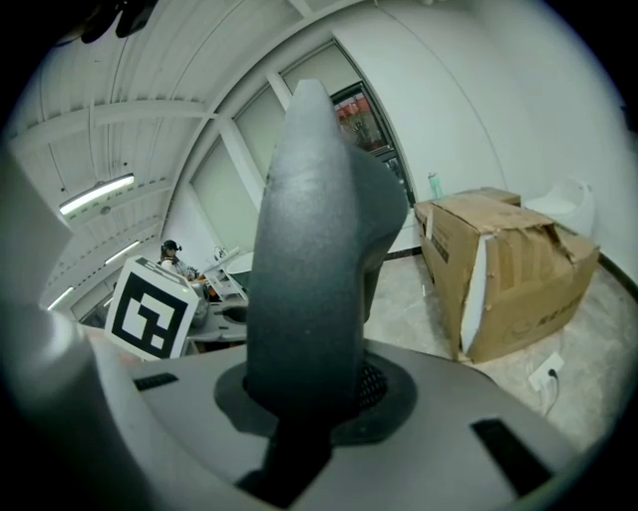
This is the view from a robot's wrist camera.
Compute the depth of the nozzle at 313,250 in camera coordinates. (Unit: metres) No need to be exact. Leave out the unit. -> 0.06
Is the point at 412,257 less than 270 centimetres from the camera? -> Yes
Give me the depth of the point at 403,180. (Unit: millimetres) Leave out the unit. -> 1389
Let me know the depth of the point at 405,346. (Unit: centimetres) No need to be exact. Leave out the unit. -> 72
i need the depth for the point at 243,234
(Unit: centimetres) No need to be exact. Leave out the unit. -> 237
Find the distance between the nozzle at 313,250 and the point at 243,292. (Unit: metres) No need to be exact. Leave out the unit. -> 2.62
